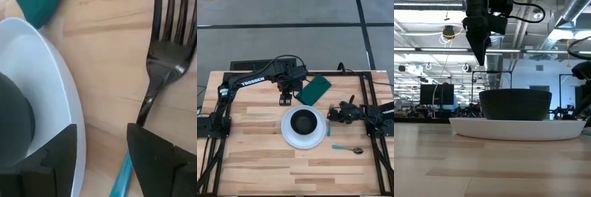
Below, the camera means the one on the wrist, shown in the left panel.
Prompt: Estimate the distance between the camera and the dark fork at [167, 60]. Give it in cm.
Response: 9.9 cm

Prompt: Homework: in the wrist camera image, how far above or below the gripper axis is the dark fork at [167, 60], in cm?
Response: Up 4.1 cm

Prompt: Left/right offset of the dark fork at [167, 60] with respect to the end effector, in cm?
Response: Right 3.5 cm

